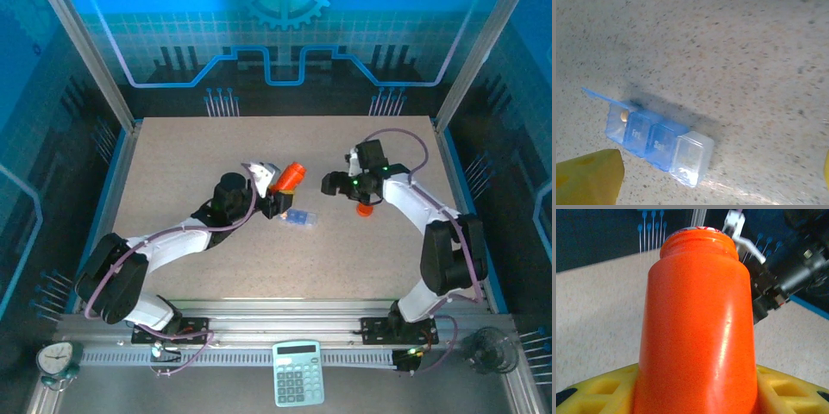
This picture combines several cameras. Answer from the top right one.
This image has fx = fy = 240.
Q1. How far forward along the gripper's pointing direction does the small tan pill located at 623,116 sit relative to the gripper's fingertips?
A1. Around 13.2 cm

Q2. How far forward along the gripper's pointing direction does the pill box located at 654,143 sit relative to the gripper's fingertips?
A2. Around 9.5 cm

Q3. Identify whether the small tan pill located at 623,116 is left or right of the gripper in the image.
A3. Left

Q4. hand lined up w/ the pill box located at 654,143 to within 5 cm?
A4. No

